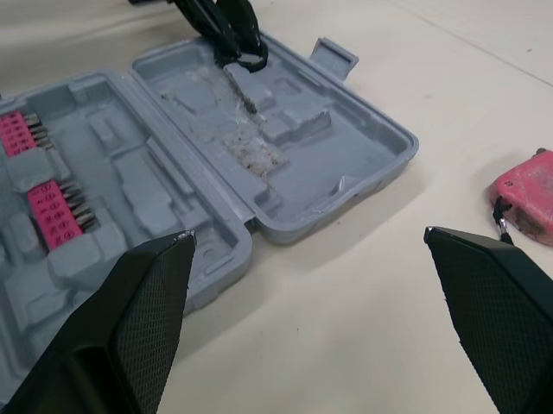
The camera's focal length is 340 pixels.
What's nearer the camera in this picture, the spot at (72, 233) or the spot at (346, 122)?
a) the spot at (72, 233) b) the spot at (346, 122)
a) the spot at (72, 233)

Which is the closer of the two, the spot at (47, 90) or the spot at (237, 211)?
a) the spot at (237, 211) b) the spot at (47, 90)
a) the spot at (237, 211)

Which is nearest the camera out of the spot at (251, 360) and the spot at (82, 137)?
a) the spot at (82, 137) b) the spot at (251, 360)
b) the spot at (251, 360)

How far is the spot at (309, 307) from me, looking through this camera?
a) 14.3 inches b) 3.1 inches c) 6.6 inches d) 30.7 inches
c) 6.6 inches

How far are the spot at (309, 307) and the spot at (251, 360) from each other?
a) 0.8 inches b) 1.5 inches
b) 1.5 inches

